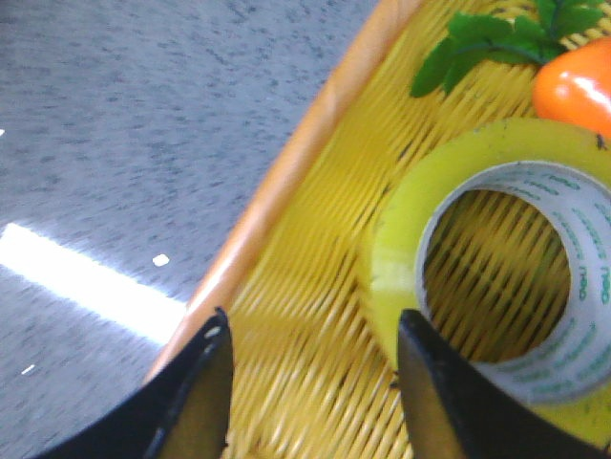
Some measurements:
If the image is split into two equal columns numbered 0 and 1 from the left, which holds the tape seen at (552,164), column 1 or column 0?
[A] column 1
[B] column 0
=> A
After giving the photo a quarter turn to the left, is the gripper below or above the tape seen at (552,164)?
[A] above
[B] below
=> B
